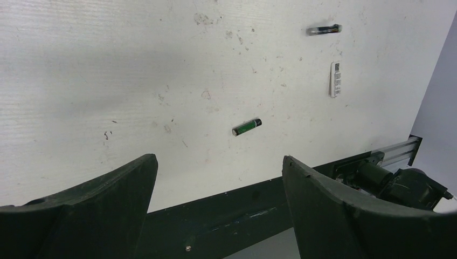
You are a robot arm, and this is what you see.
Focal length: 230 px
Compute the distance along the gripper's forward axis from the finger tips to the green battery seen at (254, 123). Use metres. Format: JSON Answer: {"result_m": 0.129}
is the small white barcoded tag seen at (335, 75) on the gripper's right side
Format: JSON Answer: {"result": true}
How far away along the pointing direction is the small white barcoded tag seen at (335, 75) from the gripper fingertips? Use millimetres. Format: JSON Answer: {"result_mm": 232}
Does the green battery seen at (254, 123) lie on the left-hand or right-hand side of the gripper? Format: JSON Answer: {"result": "right"}
